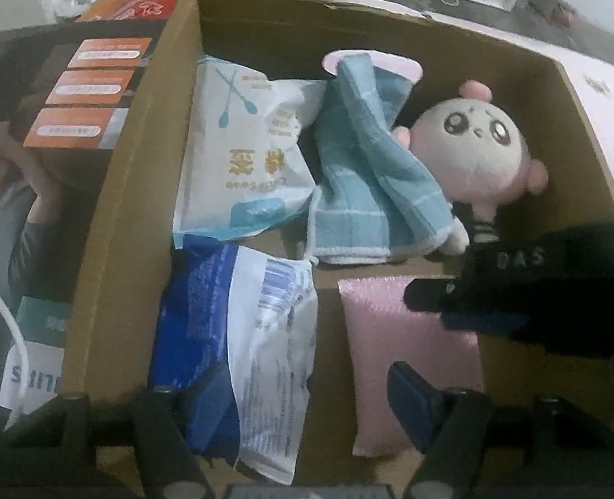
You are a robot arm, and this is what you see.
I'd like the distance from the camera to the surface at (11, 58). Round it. 17 in
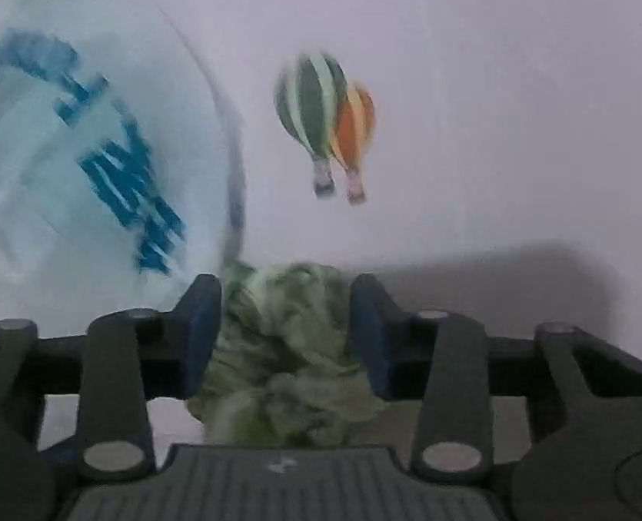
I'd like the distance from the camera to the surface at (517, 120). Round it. 6 in
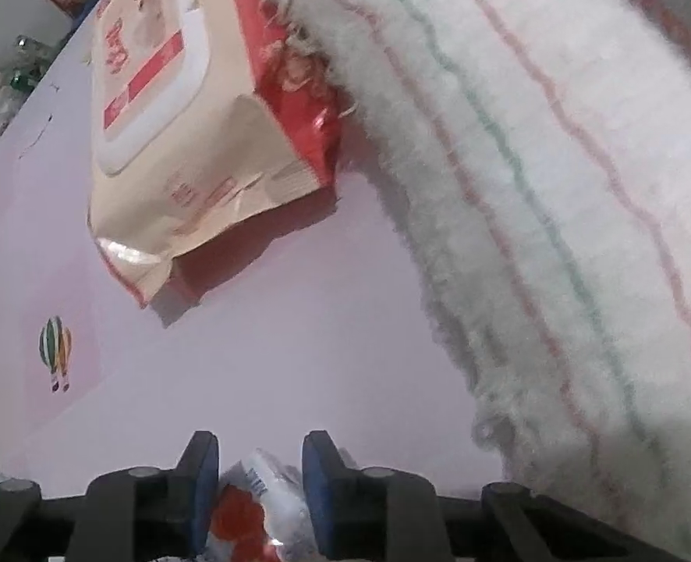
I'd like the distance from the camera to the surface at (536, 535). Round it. 3 in
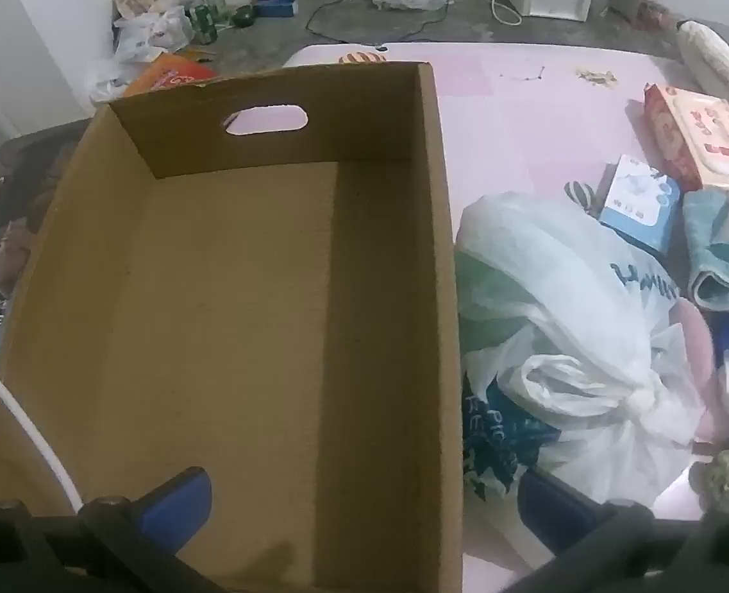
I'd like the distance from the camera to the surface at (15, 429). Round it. 10 in
